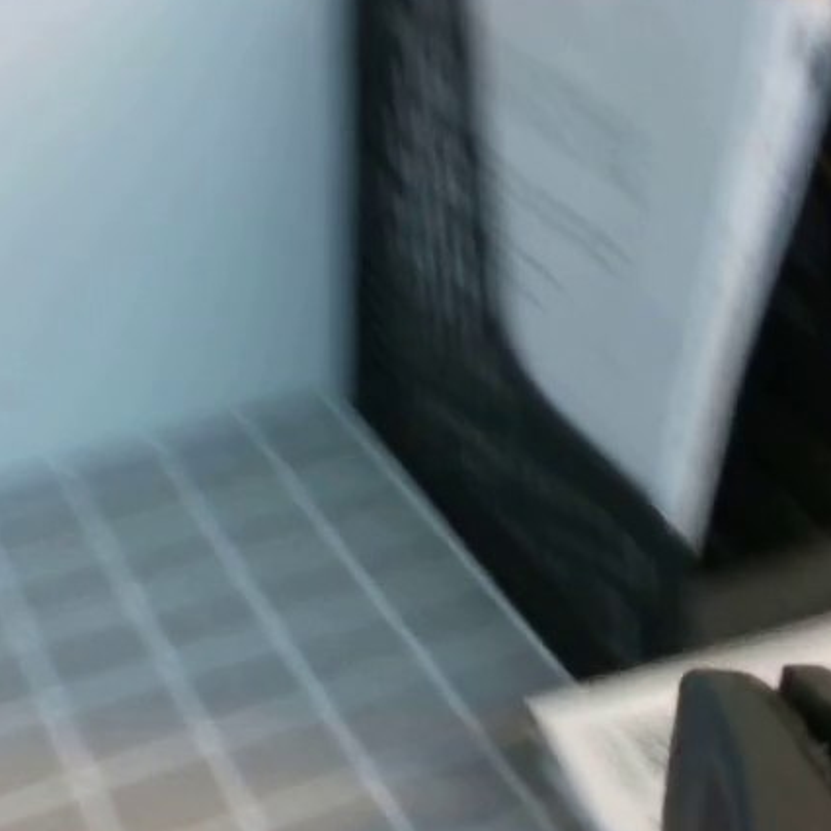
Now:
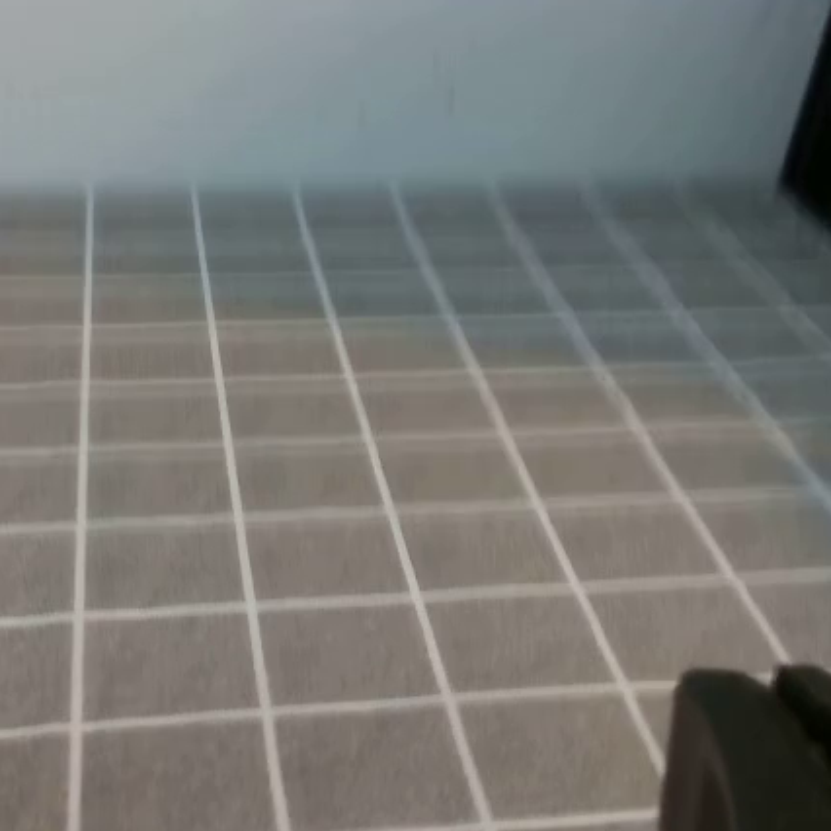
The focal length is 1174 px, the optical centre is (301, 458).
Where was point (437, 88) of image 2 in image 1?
out of view
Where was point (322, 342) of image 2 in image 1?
out of view
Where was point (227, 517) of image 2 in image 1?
out of view
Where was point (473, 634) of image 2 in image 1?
out of view
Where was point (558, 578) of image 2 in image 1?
out of view
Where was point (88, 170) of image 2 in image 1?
out of view
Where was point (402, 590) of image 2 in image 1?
out of view
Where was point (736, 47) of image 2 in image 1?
[284, 308]
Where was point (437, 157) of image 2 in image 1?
[12, 464]
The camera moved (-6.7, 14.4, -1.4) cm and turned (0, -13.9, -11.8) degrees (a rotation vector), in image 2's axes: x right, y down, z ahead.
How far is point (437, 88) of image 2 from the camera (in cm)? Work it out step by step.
Match in image 1: out of view, so can't triangulate
Depth by eye ≈ 58.3 cm
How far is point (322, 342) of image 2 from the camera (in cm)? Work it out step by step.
Match in image 1: out of view, so can't triangulate
Depth by eye ≈ 47.9 cm
